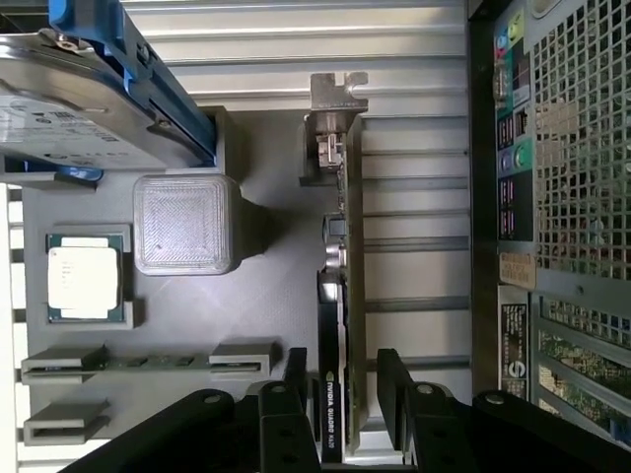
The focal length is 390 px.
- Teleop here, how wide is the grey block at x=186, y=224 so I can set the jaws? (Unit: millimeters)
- about 30 mm
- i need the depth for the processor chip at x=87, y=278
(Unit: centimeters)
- about 23.2 cm
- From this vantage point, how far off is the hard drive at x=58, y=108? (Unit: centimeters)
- about 13.6 cm
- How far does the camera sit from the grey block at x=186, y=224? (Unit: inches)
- about 4.3 in
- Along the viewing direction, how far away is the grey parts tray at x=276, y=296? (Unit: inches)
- about 9.8 in
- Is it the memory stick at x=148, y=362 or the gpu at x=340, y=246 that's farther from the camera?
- the memory stick
